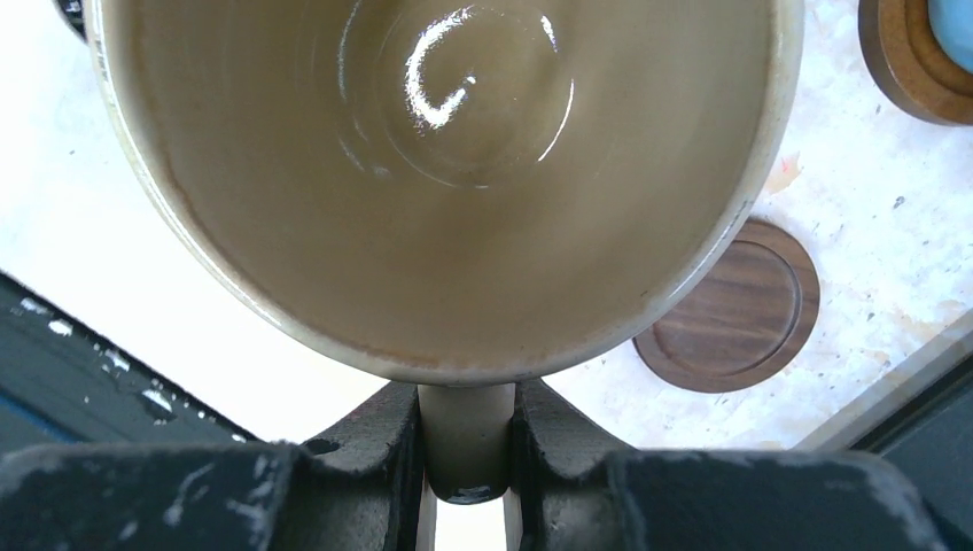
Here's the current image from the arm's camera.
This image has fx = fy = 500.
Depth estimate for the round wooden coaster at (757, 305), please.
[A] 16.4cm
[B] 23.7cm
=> [B] 23.7cm
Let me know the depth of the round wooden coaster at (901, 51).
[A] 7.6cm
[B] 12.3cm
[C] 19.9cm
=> [C] 19.9cm
